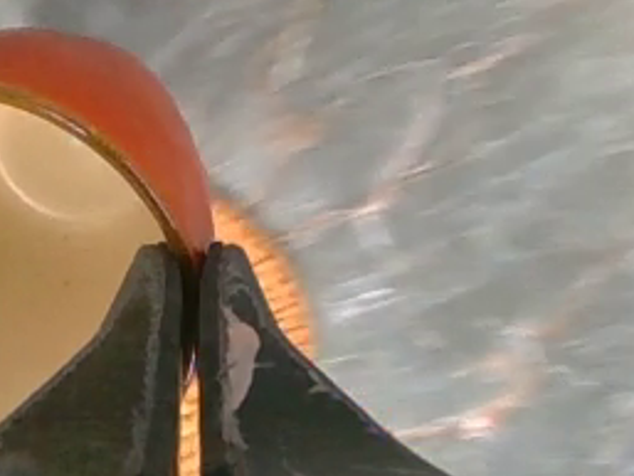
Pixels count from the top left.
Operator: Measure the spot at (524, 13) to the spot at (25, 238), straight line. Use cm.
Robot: 12.4
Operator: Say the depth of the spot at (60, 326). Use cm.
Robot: 16.6
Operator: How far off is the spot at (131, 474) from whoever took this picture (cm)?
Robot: 7.4
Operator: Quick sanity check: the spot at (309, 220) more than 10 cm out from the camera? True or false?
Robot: true
